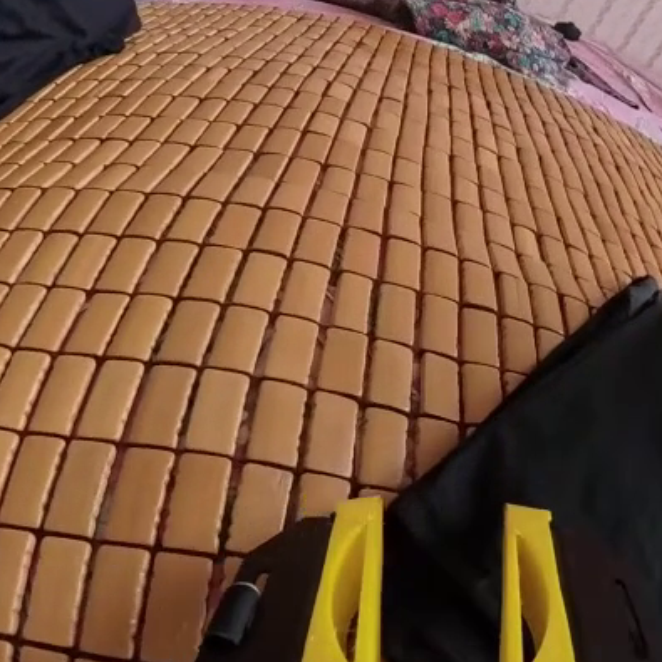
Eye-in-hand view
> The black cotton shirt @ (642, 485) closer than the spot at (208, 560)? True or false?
False
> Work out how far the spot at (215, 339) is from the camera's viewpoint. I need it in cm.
Approx. 24.0cm
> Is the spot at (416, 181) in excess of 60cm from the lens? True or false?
False
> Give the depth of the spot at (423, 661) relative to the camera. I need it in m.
Approx. 0.145m
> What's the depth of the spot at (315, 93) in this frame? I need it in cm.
Approx. 47.1cm
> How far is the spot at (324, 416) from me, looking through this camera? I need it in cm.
Approx. 21.8cm
